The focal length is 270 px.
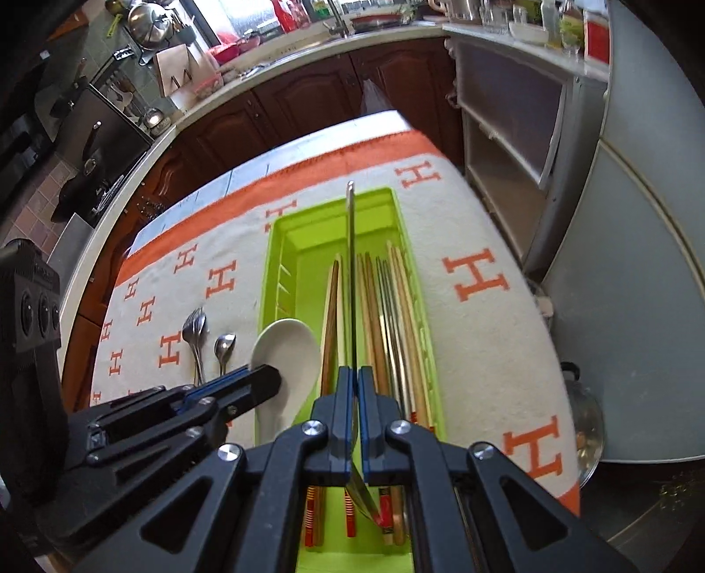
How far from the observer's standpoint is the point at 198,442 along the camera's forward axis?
7.0 centimetres

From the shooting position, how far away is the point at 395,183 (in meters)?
0.286

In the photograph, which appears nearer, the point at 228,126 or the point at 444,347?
the point at 444,347

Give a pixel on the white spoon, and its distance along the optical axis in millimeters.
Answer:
(287, 353), 150 millimeters

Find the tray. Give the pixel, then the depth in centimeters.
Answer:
(282, 247), 24.6 centimeters

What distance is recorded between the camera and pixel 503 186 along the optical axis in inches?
29.71

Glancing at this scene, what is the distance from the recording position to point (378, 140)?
1.119 ft

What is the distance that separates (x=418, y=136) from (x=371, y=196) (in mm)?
192

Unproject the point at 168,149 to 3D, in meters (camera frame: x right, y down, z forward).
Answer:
(-0.688, -0.577, 0.707)

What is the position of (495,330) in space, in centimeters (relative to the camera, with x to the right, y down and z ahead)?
(10.7, 2.0, 18.4)

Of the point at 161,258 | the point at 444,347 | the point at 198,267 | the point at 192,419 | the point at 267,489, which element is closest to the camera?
the point at 267,489

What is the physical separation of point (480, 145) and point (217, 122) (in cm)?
101.1

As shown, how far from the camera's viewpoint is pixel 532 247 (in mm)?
660

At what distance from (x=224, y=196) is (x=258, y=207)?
5.01 inches

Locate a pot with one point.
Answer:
[586,423]

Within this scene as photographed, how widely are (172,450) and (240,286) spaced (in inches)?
9.52

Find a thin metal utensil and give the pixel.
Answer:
[351, 273]

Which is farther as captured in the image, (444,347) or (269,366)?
(444,347)

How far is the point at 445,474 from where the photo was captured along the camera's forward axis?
2.24 inches

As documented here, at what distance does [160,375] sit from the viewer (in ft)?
0.867

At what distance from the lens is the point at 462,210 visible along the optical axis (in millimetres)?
243
